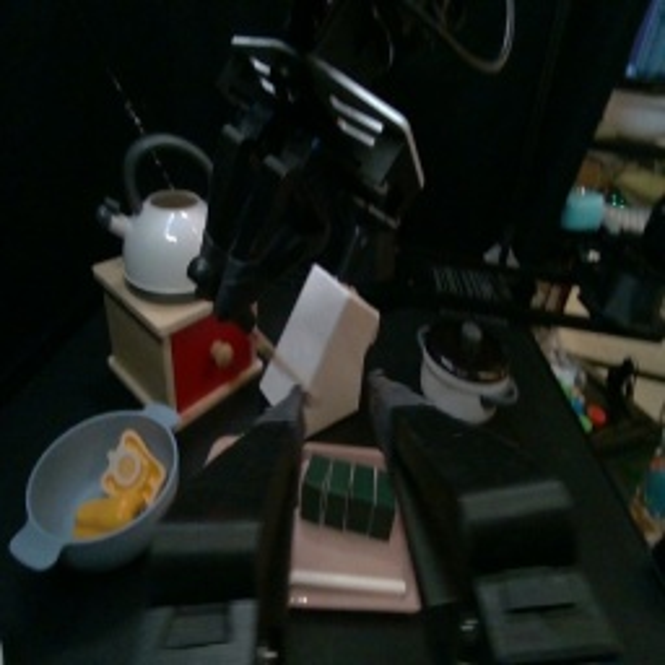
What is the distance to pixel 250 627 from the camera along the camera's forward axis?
0.221 ft

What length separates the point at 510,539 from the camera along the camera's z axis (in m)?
0.07

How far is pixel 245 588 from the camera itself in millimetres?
69

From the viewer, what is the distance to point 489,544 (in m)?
0.07

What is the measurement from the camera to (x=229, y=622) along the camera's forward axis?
6.8 cm

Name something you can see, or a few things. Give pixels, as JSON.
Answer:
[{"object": "black pot", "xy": [468, 370]}]

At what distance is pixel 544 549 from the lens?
0.241 ft

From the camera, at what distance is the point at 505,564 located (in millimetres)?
73

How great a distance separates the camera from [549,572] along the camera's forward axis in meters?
0.07
